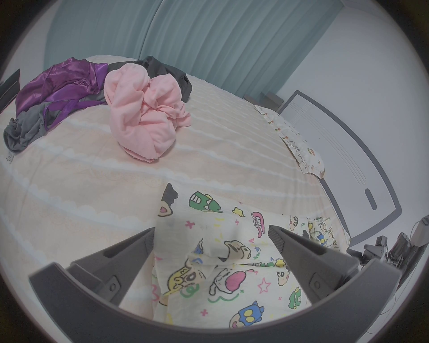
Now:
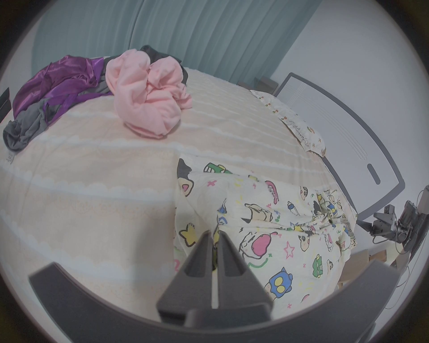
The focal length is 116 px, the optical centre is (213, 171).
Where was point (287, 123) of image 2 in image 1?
[287, 142]
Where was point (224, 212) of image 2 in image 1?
[201, 252]
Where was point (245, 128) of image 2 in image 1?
[242, 151]
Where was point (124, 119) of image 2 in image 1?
[117, 139]
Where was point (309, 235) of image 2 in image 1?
[289, 270]
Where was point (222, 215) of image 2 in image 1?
[197, 256]
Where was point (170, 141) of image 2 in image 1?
[161, 166]
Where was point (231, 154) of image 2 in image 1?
[221, 182]
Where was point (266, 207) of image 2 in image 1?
[248, 242]
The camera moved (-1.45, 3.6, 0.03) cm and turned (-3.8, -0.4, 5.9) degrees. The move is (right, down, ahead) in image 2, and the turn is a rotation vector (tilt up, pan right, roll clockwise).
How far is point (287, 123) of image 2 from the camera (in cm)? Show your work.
Match in image 1: (287, 142)
Lens distortion: too large to triangulate
Depth ≈ 62.1 cm
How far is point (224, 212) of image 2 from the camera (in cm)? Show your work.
Match in image 1: (201, 252)
Lens distortion: too large to triangulate
Depth ≈ 10.7 cm
